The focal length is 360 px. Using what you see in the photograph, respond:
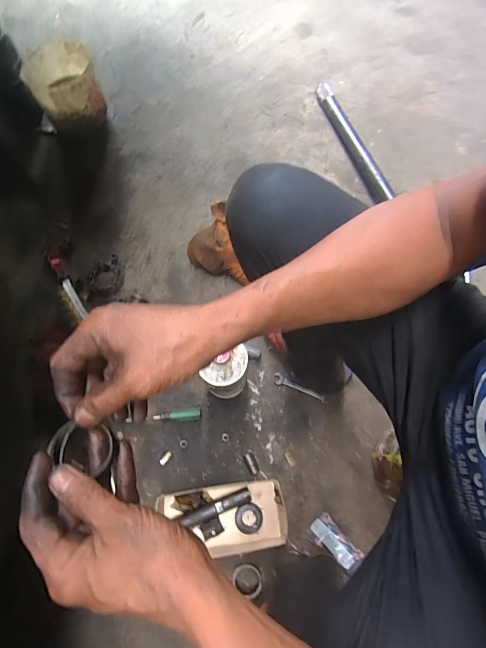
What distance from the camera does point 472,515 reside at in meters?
0.309

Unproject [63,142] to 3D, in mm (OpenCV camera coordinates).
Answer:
(-448, -452, 903)

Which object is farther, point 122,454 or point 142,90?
point 142,90

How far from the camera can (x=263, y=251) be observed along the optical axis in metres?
0.383

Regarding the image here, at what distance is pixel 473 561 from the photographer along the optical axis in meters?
0.344

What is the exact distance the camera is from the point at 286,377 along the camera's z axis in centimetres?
76.9

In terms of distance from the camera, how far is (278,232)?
0.373 metres

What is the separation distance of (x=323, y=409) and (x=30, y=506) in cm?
58.8

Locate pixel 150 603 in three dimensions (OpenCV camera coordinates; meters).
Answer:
(-0.057, 0.171, 0.222)

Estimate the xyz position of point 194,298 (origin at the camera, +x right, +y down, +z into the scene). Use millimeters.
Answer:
(-113, -59, 843)

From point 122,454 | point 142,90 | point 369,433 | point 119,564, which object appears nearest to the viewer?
point 119,564

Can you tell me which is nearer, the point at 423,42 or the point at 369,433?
the point at 369,433

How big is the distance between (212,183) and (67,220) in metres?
0.364

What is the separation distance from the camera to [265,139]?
0.967 metres

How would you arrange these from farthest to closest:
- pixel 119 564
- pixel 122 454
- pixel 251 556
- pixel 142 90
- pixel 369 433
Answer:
pixel 142 90 → pixel 369 433 → pixel 251 556 → pixel 122 454 → pixel 119 564

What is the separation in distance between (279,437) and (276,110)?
0.849 meters

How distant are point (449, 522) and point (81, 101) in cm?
107.0

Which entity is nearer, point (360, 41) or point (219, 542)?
point (219, 542)

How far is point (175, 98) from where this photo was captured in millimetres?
1001

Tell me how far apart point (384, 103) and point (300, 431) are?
0.910 m

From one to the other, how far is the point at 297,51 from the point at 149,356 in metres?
1.168

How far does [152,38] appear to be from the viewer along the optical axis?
1053 millimetres

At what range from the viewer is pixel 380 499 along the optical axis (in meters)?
0.695
